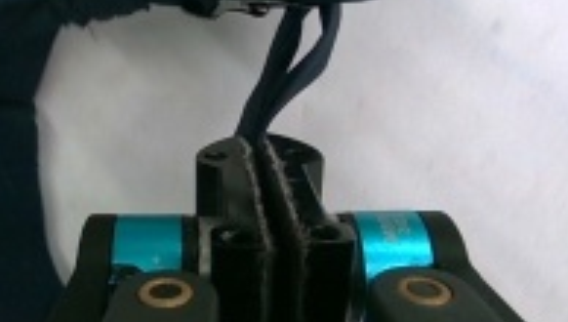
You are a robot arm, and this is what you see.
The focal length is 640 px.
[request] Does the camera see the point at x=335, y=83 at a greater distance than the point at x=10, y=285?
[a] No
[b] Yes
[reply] b
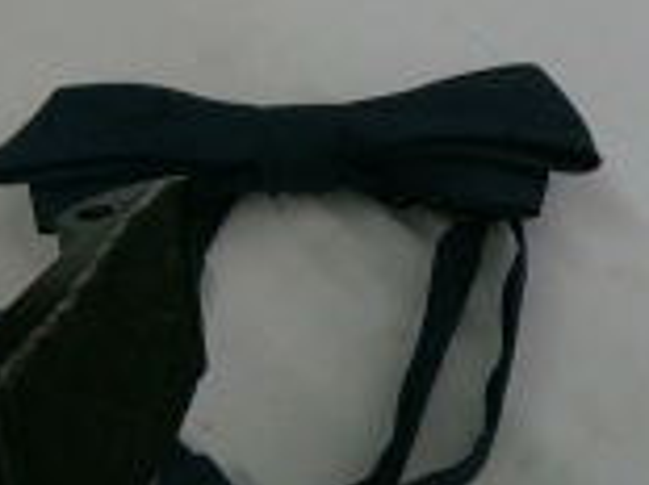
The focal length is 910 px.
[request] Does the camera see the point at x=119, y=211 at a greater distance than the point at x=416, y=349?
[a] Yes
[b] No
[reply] b
